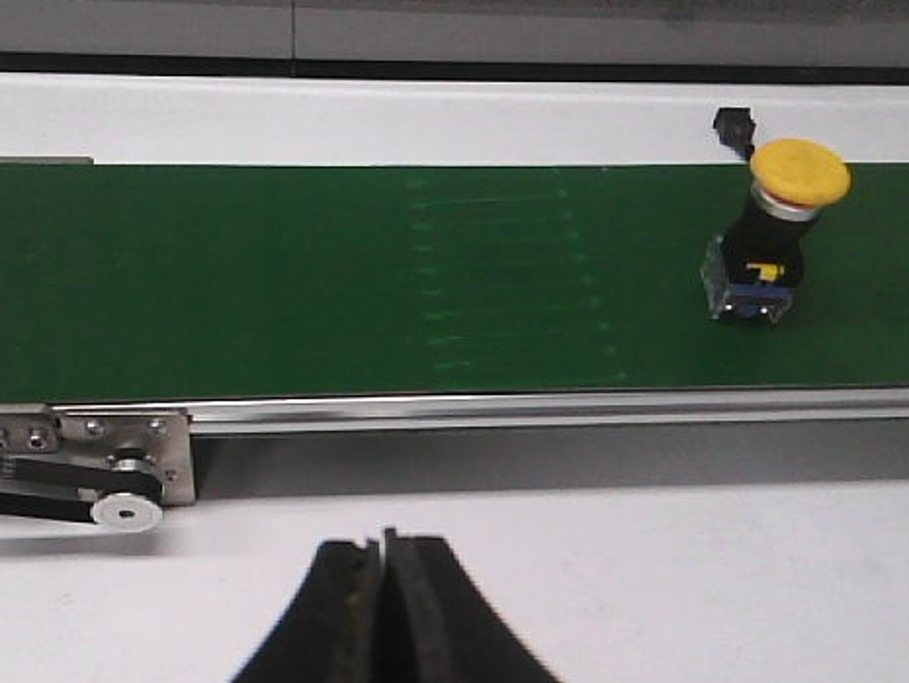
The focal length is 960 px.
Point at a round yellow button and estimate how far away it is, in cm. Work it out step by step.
Position in the image: (798, 171)
Endpoints: (753, 173), (849, 173)
Size in the image = 849 - 753 = 96 px
Actual size ≈ 3.6 cm
Distance = focal length × actual size / size in the image = 960 × 3.6 / 96 = 36.0 cm
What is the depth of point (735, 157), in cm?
62.3
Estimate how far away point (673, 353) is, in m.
0.411
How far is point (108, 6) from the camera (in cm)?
61.0
